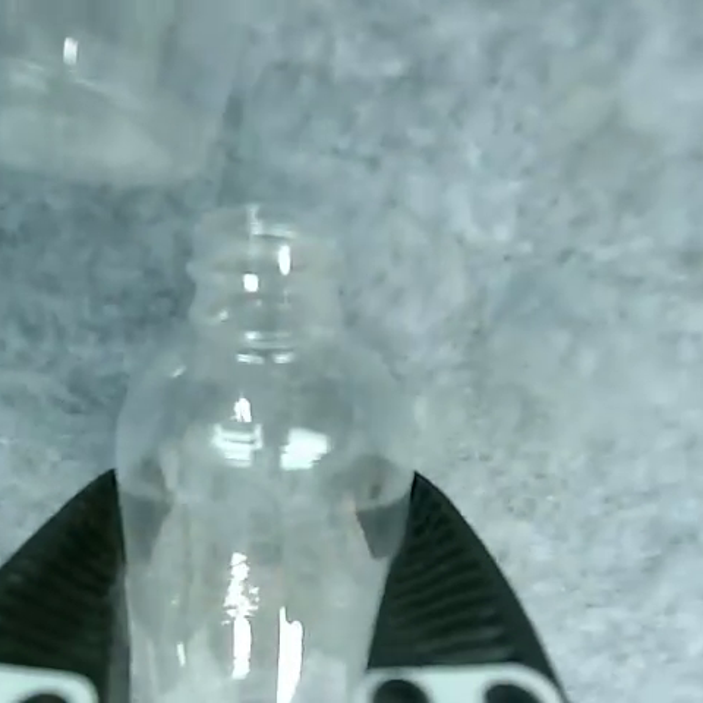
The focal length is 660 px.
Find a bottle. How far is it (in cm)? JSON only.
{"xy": [271, 369], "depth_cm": 10.2}
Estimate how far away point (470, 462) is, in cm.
11.7
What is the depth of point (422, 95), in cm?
8.9
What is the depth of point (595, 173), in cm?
9.2
